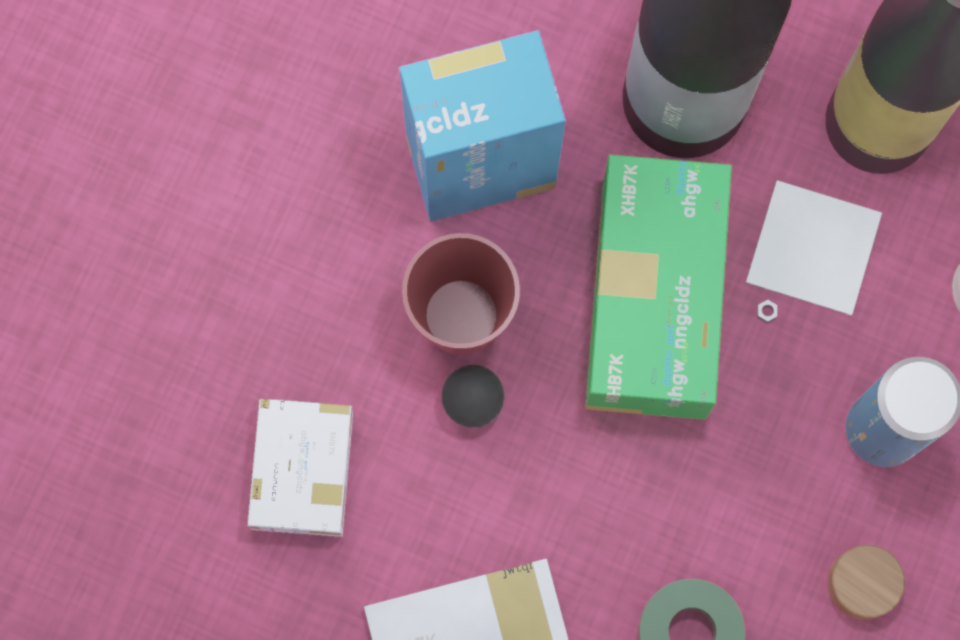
The distance of the nut located at (771, 306) from the cylinder located at (866, 582) is about 0.2 m.
The nut located at (771, 306) sits 1.6 m from the camera.
The depth of the cylinder located at (866, 582) is 1.5 m.
Seen from the camera, pixel (867, 458) lies at a depth of 1.5 m.
The z-distance from the camera to pixel (10, 478) is 1.6 m.
The depth of the box located at (483, 125) is 1.4 m.
The depth of pixel (683, 407) is 1.5 m.
Pixel (525, 565) sits 1.5 m from the camera.
